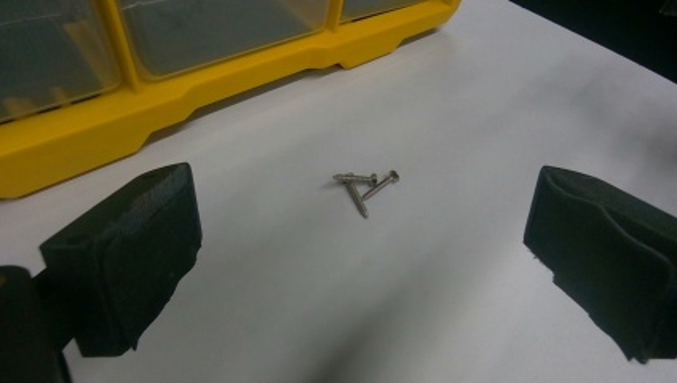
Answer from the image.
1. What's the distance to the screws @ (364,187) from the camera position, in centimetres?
18.0 cm
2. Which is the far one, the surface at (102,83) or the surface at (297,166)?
the surface at (297,166)
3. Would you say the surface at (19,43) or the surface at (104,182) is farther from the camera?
the surface at (104,182)
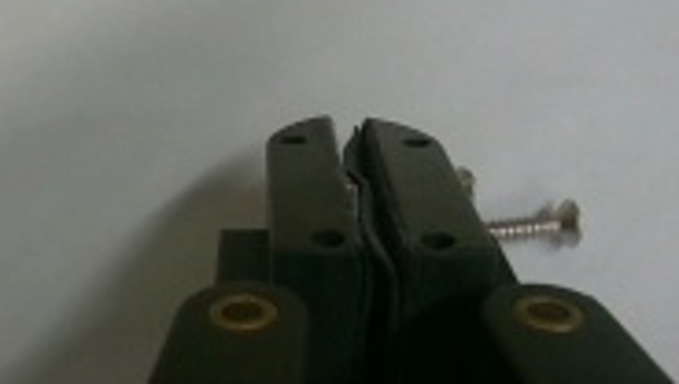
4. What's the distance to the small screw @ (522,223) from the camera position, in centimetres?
12.2 cm
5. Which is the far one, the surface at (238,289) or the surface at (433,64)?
the surface at (433,64)
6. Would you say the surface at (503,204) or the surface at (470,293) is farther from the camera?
the surface at (503,204)
